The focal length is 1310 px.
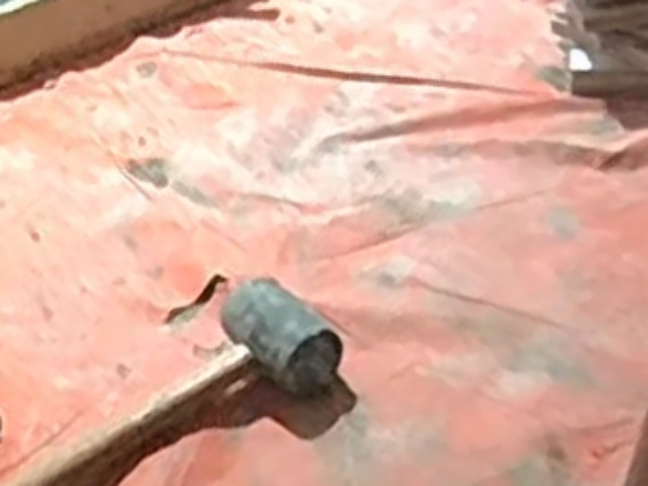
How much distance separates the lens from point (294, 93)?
145.0 centimetres

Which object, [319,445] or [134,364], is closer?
[319,445]

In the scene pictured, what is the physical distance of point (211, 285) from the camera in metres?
1.161

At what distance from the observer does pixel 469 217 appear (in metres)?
1.236

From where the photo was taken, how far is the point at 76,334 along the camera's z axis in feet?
3.778

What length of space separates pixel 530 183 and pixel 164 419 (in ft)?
1.453

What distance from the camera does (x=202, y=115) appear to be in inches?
56.24

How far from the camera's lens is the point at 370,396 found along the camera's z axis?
1.038 meters

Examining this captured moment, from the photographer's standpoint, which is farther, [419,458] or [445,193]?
[445,193]

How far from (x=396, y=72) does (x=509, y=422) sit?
59.2 cm

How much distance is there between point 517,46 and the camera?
58.99 inches

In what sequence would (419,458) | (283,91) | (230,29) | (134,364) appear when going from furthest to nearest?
(230,29) → (283,91) → (134,364) → (419,458)

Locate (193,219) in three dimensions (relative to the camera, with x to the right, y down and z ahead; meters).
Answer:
(-0.126, -0.023, 1.267)

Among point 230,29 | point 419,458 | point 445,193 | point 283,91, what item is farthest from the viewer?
point 230,29

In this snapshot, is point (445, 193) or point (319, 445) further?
point (445, 193)

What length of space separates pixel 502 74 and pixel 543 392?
53.6cm

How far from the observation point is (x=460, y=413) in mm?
1017

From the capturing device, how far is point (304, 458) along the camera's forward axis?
98.9 cm

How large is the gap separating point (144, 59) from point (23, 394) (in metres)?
0.587

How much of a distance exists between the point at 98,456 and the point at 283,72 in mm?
605

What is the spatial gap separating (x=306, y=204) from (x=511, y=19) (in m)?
0.425

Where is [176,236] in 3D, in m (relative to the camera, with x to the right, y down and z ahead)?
(-0.140, -0.007, 1.245)

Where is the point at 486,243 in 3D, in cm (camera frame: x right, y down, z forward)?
(14.8, 0.1, 119.1)
